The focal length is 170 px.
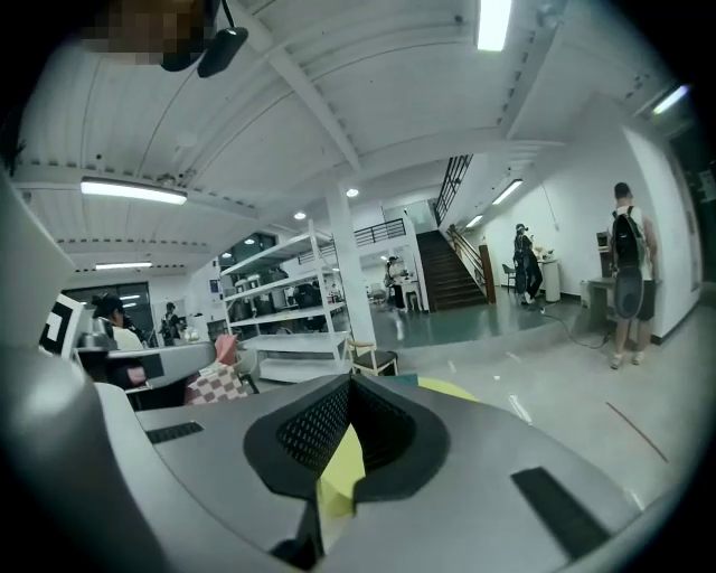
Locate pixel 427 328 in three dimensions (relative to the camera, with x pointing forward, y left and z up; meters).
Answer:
(2.505, -1.145, -0.631)

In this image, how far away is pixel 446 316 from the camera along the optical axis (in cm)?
289.5

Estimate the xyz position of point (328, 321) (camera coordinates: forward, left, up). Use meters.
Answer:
(1.717, 0.285, -0.344)

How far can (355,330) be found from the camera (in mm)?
2097

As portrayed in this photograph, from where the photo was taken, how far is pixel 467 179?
265.6 cm

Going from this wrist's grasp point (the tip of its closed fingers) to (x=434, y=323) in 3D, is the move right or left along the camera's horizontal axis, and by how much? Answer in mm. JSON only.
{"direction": "right", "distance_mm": 1339}

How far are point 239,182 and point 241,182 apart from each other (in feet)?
0.051

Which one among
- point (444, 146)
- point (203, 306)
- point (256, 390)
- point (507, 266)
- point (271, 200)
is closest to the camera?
point (256, 390)

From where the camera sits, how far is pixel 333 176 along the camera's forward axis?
2.000 m

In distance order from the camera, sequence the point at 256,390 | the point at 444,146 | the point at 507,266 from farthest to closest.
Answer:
the point at 507,266
the point at 444,146
the point at 256,390

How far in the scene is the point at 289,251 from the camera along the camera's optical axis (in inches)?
80.52

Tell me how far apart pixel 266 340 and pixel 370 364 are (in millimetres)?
1740

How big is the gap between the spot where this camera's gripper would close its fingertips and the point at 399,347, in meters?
2.160

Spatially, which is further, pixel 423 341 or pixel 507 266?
pixel 507 266

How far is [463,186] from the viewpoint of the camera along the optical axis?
2903mm

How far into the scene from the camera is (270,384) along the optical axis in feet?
7.002

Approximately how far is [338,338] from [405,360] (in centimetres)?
90.1

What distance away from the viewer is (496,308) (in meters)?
2.519

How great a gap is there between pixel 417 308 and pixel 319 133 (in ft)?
12.741

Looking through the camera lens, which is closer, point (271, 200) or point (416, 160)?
point (416, 160)

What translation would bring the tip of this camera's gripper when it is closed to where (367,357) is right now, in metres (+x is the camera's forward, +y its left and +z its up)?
(1.600, -0.132, -0.679)

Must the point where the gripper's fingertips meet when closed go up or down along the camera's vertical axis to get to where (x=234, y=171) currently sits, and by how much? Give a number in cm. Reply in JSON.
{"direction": "up", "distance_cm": 144.4}

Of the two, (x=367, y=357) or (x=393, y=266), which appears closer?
(x=367, y=357)

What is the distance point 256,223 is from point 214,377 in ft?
8.222

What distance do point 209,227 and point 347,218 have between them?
259.9 cm

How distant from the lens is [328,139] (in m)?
1.477

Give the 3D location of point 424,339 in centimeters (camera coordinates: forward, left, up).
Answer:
(211.8, -92.8, -68.7)
